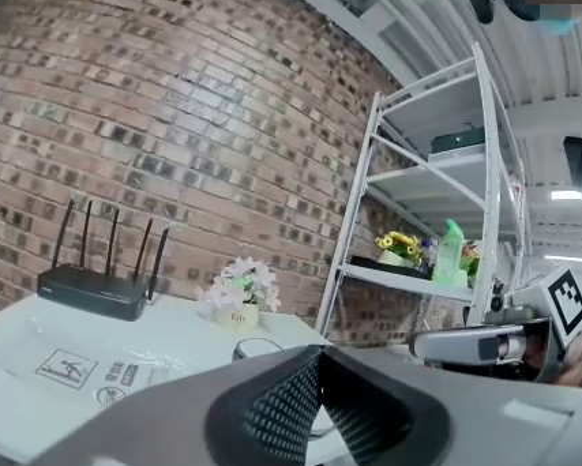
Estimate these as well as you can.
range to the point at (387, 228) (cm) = 108.1
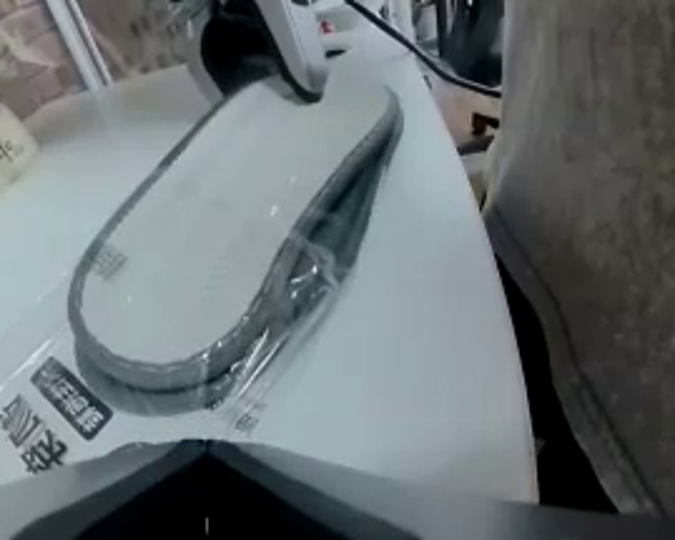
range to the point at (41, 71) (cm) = 49.0
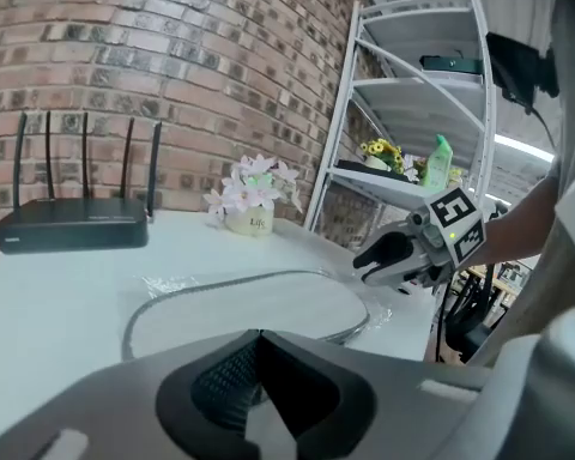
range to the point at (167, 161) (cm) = 40.5
